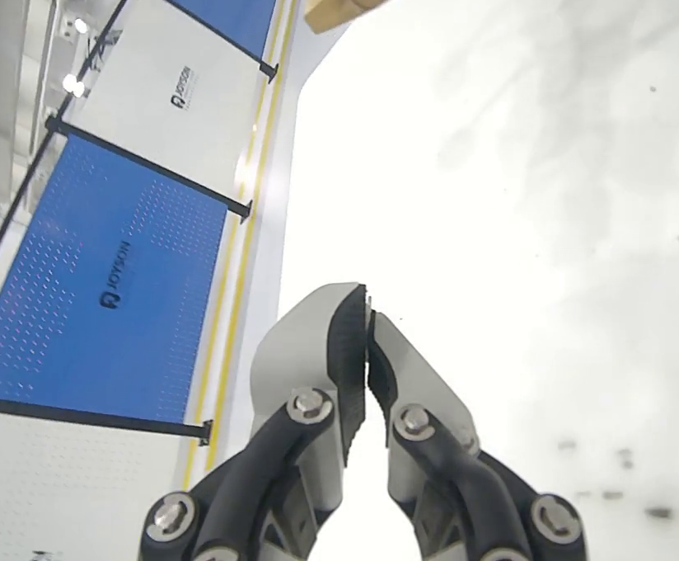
The estimated depth of point (x=657, y=69) from the camera is 21.4 cm.
The estimated depth of point (x=89, y=104) from the camera is 237.6 cm.
The estimated depth of point (x=19, y=201) from the camera is 200.6 cm.
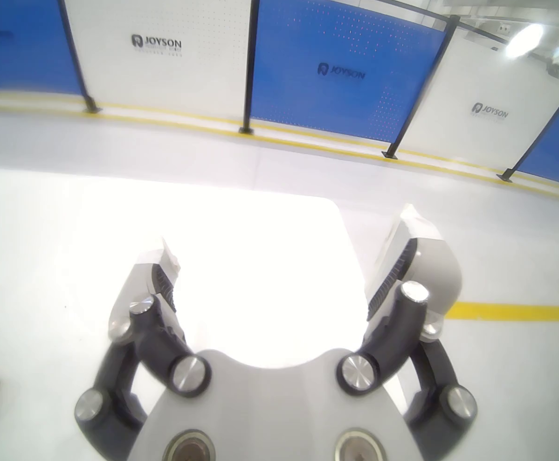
The estimated depth of point (x=265, y=37) from the camera is 156.5 cm.
The estimated depth of point (x=375, y=228) from the camera is 146.0 cm.
The estimated depth of point (x=239, y=166) from the camera is 166.7 cm.
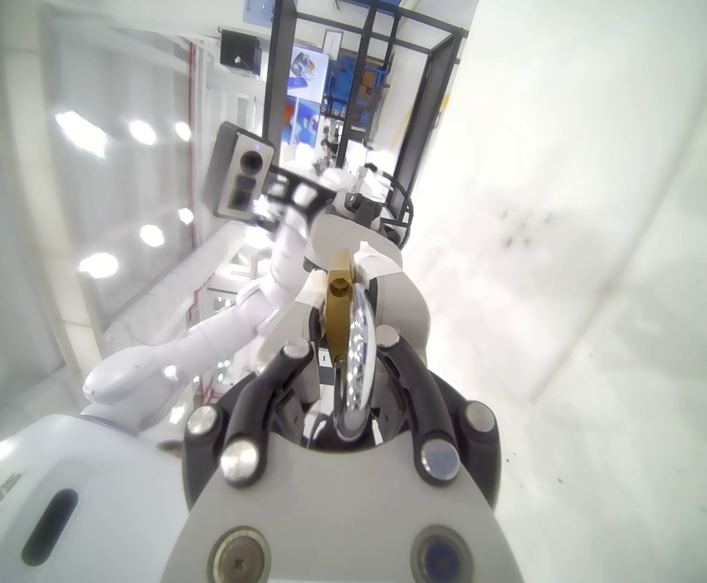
The estimated depth of point (x=549, y=303) from the camera is 21.0 cm.
The estimated depth of point (x=554, y=191) from the camera is 22.1 cm.
The estimated depth of point (x=158, y=317) from the camera is 441.4 cm.
